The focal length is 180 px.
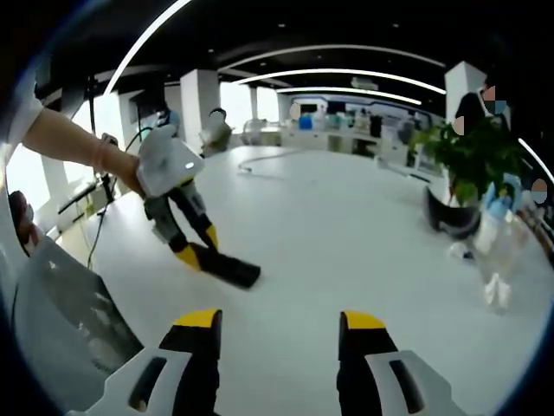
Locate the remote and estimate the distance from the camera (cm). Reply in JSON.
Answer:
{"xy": [228, 270], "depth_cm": 24.7}

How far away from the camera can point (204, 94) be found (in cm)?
268.1

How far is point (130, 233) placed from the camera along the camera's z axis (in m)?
0.35

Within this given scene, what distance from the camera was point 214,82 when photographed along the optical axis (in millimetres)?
2744

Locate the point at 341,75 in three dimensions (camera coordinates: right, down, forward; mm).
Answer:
(1678, -3935, 3480)

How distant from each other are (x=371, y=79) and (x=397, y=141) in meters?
2.99

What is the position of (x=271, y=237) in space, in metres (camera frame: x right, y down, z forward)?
(-0.013, 0.026, 0.331)

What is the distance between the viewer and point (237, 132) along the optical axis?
2629 mm

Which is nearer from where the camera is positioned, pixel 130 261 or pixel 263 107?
pixel 130 261

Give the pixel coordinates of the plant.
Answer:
(464, 173)

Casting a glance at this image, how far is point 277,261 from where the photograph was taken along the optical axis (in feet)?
0.92

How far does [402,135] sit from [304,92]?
11.797ft

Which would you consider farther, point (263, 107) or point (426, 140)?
point (263, 107)

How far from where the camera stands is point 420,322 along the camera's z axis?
6.24 inches

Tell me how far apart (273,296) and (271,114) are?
573.5 centimetres

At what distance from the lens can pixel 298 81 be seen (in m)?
4.29

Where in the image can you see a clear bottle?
[500, 251]

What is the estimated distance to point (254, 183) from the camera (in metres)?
0.57

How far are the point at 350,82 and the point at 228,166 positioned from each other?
5.26 metres

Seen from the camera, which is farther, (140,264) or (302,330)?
(140,264)
